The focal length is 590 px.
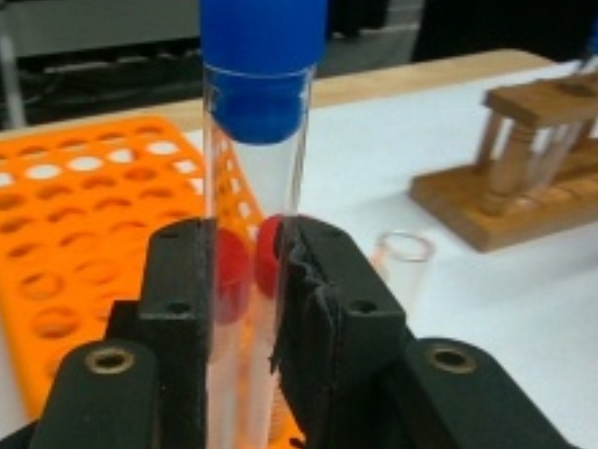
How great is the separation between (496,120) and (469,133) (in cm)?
11.2

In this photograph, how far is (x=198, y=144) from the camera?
1.403ft

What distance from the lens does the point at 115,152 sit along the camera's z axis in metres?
0.316

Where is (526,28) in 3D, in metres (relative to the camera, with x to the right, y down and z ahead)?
(0.473, -0.418, 1.381)

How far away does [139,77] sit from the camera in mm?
2157

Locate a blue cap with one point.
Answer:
[261, 87]

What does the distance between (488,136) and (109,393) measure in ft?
1.203

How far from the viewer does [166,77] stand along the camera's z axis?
7.163 feet

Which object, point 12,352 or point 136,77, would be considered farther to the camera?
point 136,77

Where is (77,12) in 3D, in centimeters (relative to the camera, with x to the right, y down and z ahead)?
(-63.0, -60.7, 160.8)

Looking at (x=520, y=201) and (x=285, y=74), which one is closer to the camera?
(x=285, y=74)

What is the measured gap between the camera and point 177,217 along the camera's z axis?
0.885ft

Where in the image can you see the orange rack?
[63,215]

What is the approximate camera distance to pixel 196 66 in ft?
7.515

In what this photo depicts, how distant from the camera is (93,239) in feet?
0.813

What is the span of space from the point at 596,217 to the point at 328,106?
0.707ft

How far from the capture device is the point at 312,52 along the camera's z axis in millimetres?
66

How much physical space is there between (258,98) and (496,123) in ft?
1.136

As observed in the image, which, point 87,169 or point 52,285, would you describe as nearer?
point 52,285
